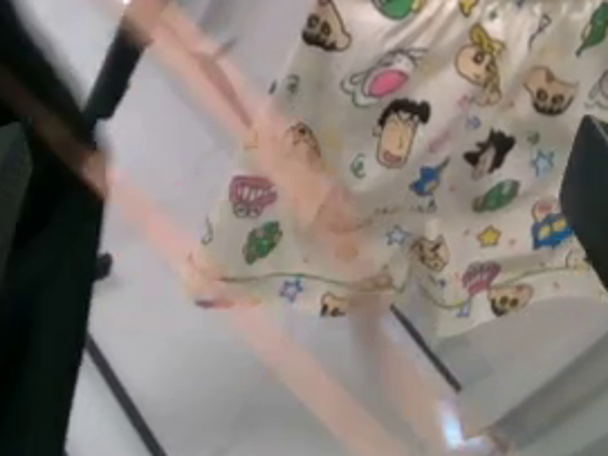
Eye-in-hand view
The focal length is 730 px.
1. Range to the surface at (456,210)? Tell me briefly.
Close to 0.70m.
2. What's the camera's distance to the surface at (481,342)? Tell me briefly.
Close to 1.55m.
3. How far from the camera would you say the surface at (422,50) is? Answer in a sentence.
The camera is 0.54m from the surface at (422,50).
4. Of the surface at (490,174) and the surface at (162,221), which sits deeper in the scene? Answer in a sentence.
The surface at (162,221) is farther.
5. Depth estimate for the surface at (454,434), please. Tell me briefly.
1.54m from the camera.
